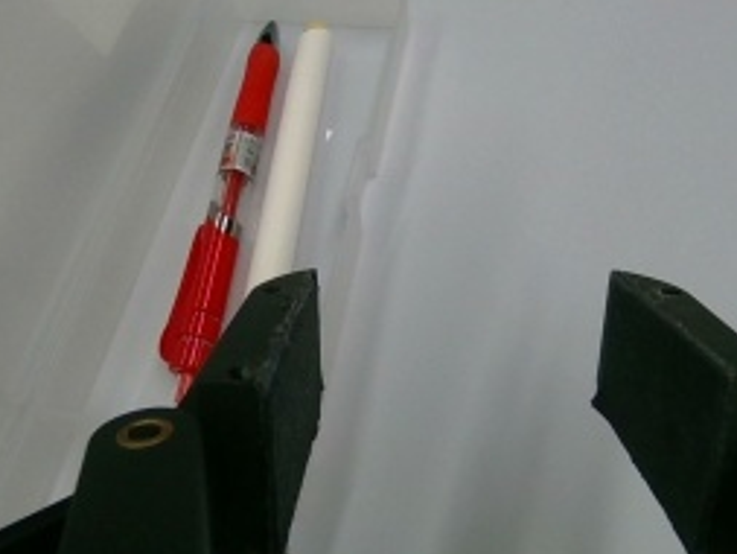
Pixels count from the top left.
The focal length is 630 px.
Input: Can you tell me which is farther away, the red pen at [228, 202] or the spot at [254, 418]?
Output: The more distant is the red pen at [228, 202].
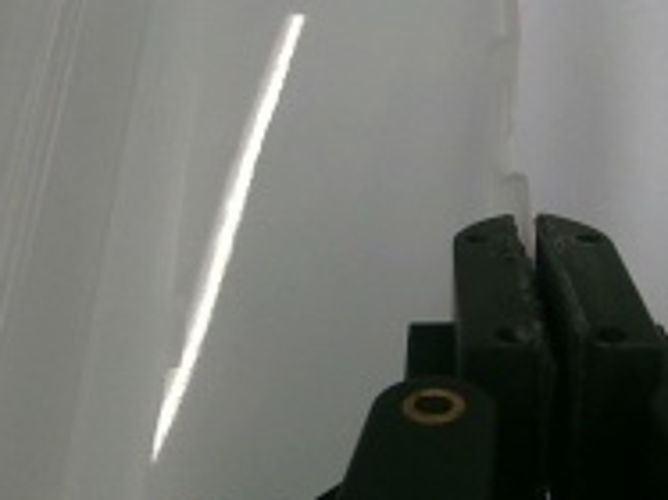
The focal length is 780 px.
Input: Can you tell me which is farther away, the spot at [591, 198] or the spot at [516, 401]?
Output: The more distant is the spot at [591, 198].
